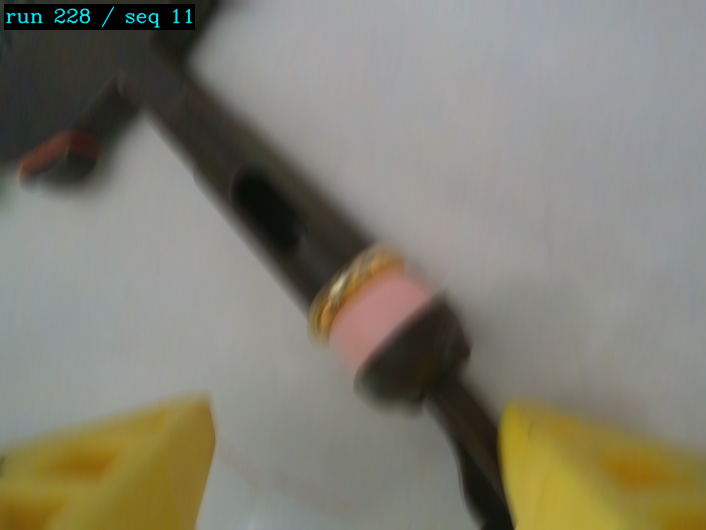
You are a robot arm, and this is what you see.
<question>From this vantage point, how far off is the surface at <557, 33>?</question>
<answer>About 4.5 inches from the camera.</answer>
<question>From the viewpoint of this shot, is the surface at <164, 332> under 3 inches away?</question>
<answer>no</answer>
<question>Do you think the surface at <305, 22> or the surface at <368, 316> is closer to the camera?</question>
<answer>It's the surface at <368, 316>.</answer>
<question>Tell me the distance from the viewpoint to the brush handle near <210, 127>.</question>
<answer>Somewhere near 4.8 inches.</answer>
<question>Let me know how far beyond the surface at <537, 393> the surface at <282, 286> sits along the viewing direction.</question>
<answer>By about 1.1 inches.</answer>
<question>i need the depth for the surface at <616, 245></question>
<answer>About 4.0 inches.</answer>
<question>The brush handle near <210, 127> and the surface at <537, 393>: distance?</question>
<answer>Straight line: 4.4 inches.</answer>
